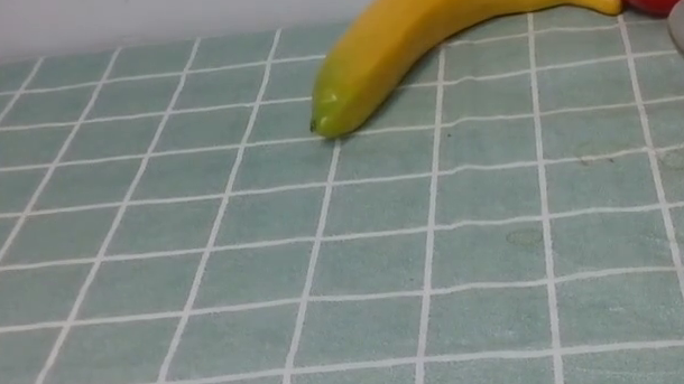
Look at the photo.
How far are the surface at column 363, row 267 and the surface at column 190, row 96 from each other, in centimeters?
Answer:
18
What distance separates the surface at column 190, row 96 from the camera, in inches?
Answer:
21
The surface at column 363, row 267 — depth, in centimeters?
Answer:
39
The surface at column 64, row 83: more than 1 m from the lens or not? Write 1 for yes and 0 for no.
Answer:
0
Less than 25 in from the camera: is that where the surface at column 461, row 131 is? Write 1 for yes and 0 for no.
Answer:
1
